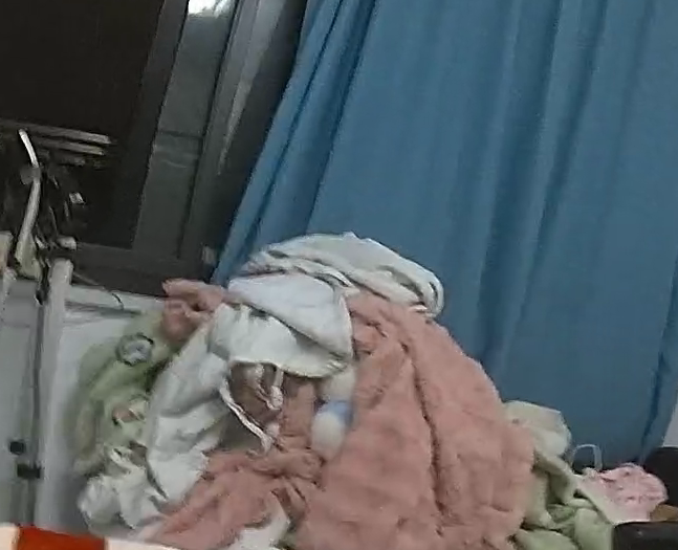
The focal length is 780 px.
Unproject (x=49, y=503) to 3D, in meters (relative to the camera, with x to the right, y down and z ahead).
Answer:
(-0.609, 0.452, 1.496)

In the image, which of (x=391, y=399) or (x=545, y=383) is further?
(x=545, y=383)

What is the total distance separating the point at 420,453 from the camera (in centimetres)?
130.6

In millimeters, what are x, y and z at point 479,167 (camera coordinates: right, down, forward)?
(362, -292, 2022)

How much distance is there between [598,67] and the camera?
2.13m

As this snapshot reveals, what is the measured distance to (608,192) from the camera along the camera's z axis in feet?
7.17

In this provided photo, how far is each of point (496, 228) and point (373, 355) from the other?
32.51 inches

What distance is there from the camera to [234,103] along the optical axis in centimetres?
196.6

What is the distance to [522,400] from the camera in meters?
2.07

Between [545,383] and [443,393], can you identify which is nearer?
[443,393]

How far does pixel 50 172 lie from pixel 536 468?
3.790 ft

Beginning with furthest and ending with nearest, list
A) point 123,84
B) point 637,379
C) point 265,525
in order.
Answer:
point 637,379
point 123,84
point 265,525

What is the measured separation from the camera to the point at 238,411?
1.32 meters

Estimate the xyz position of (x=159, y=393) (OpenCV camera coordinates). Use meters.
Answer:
(-0.332, 0.211, 1.405)

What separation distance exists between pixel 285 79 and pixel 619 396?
4.306 feet

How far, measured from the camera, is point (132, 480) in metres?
1.31

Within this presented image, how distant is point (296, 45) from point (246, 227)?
55.7cm

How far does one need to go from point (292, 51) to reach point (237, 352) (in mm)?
978

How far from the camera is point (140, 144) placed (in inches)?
75.05

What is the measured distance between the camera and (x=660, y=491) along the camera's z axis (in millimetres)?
1814

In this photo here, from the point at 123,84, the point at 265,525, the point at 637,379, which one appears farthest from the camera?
the point at 637,379

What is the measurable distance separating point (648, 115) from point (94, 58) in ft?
5.11

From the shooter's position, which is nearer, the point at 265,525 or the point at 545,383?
the point at 265,525
